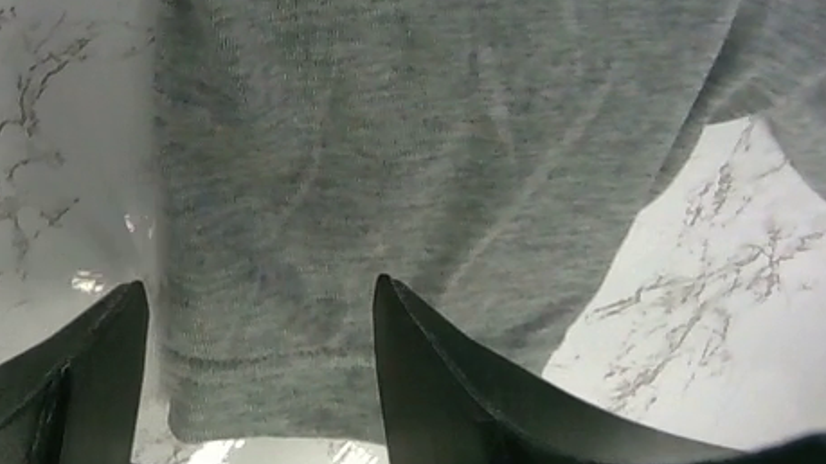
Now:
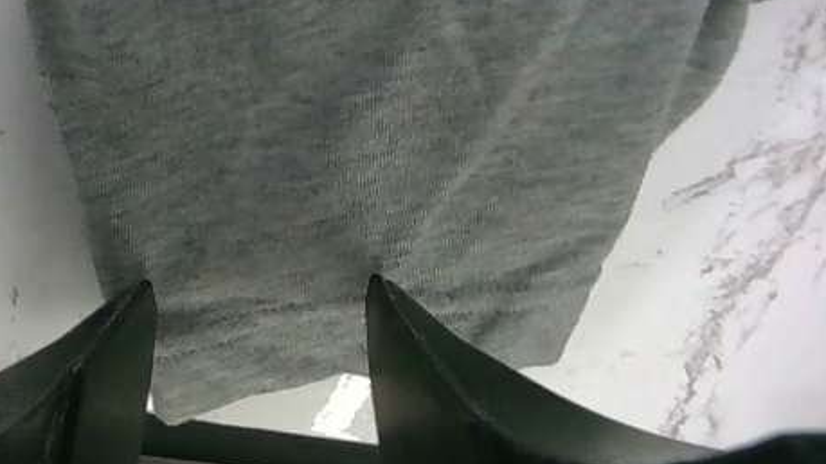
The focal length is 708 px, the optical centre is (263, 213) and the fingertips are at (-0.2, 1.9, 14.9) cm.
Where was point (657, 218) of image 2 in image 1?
[580, 329]
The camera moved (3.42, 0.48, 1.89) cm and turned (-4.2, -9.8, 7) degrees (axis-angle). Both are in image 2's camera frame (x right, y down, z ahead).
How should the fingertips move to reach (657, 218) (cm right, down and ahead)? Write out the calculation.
In image 1: (580, 329)
Lens distortion: small
With the camera's turn undone = (580, 329) rotated by (4.2, 9.8, -7) degrees = (746, 234)
Shift in x = 746 - 657 = 89 px
Pixels from centre = 746 - 263 = 483 px
Depth = (focal length * move right - pixels from centre * move ahead) / shift = (708 * 3.42 - 483 * 1.89) / 89 = (2421.36 - 912.87) / 89 = 1508.49 / 89 = 16.9 cm
Right of the camera = (x - centre x) * depth / focal length = (657 - 263) * 16.9 / 708 = 9.4 cm
Down from the camera = (y - centre y) * depth / focal length = (218 - 213) * 16.9 / 708 = 0.1 cm
Offset = (right, down, depth) - fingertips = (9.4, 0.1, 16.9) - (-0.2, 1.9, 14.9) = (9.6, -1.8, 2.0) cm
Between the fingers? no
